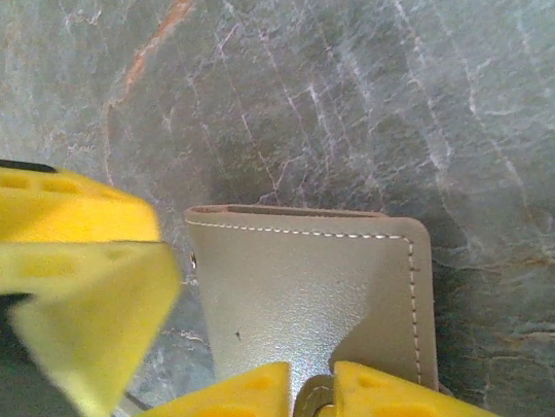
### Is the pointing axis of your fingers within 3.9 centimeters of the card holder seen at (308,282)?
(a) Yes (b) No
a

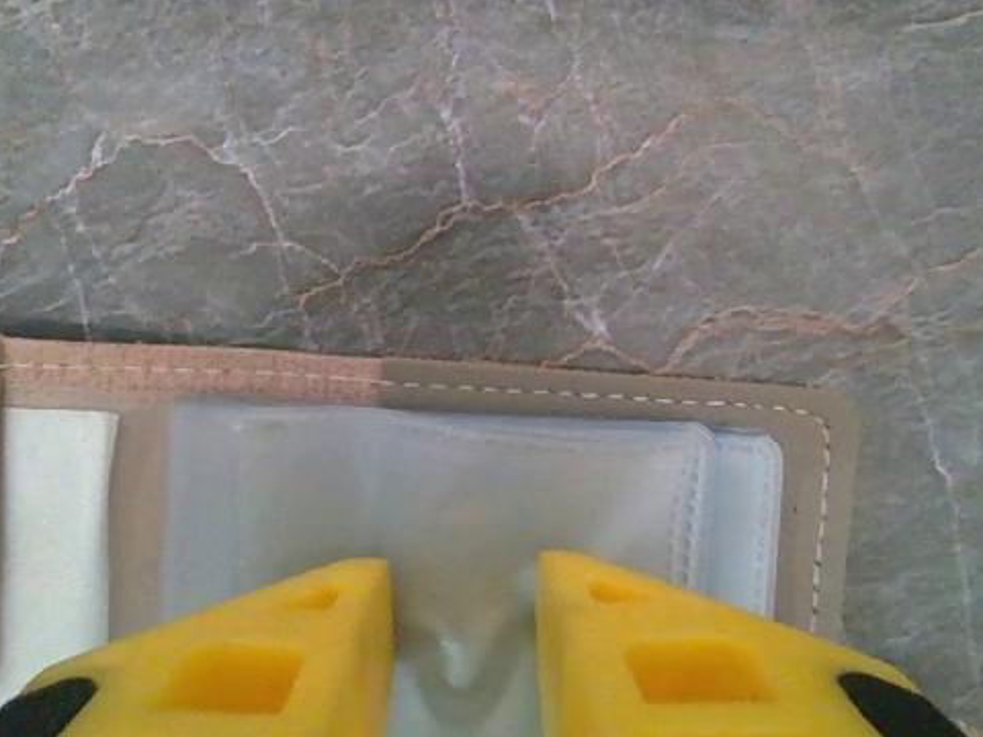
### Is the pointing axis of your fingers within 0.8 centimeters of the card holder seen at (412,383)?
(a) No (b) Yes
a

